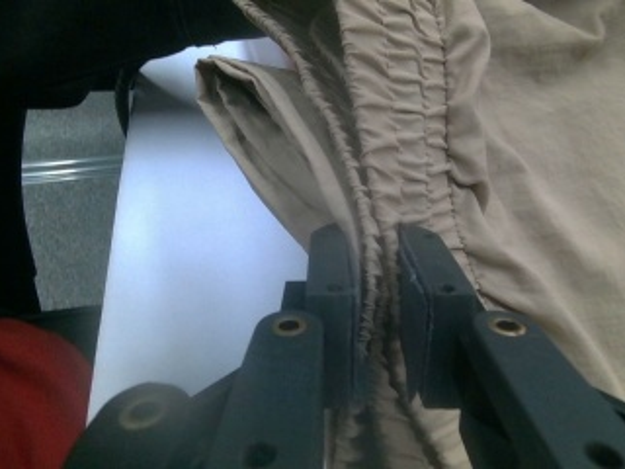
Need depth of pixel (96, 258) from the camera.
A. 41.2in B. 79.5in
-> A
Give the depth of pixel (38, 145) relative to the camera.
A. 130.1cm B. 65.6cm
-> A
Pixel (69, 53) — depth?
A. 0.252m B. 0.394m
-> A
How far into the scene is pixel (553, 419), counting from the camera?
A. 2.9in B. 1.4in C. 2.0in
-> C
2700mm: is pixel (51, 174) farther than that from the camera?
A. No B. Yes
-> A
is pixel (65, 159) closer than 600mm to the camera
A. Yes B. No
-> B
